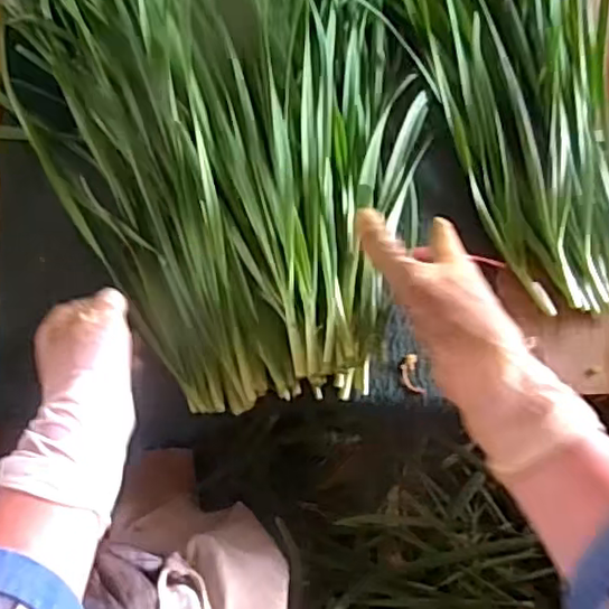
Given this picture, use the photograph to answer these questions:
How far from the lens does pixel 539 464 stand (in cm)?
35.6

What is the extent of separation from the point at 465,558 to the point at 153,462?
333 millimetres

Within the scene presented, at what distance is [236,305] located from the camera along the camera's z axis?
474mm

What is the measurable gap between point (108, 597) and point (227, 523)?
26.2 centimetres

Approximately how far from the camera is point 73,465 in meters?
0.339

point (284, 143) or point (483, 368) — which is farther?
point (284, 143)

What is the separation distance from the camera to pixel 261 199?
48.0 cm

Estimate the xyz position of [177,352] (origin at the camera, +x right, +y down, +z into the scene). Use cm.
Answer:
(-9.4, 3.5, 50.3)

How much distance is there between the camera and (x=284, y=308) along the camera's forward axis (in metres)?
0.456

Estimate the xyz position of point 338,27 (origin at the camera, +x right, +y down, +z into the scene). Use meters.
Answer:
(0.025, -0.222, 0.578)

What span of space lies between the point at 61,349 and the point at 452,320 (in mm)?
221

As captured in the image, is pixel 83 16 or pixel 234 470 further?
pixel 234 470

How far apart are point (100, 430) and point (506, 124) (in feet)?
1.373

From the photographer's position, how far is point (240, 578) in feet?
1.834

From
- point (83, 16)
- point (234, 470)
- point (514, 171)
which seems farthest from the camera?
point (234, 470)

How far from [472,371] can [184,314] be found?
21.4 cm

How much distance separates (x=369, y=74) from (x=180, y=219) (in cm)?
20.8

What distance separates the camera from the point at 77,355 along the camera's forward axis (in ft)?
1.252

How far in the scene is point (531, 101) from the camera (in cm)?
60.4

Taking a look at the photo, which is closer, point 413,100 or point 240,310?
point 240,310

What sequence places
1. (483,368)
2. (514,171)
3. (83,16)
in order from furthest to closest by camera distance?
(514,171) → (83,16) → (483,368)

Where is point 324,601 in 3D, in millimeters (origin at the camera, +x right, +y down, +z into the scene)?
(18, 287, 663)

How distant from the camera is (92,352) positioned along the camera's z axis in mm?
388
